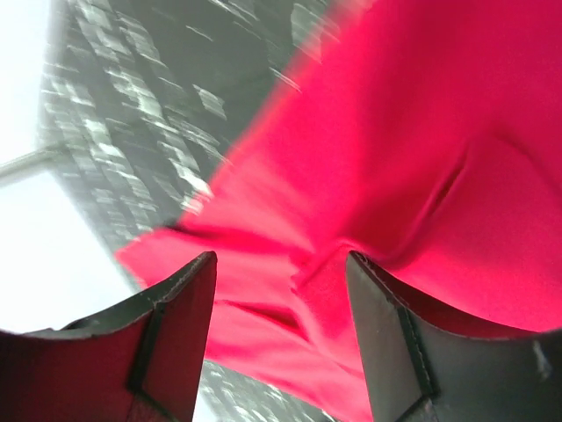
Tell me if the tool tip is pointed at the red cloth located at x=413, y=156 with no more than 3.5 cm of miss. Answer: no
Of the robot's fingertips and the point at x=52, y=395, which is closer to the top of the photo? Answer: the robot's fingertips
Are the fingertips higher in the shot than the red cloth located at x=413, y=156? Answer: no
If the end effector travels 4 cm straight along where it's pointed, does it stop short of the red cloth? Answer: no
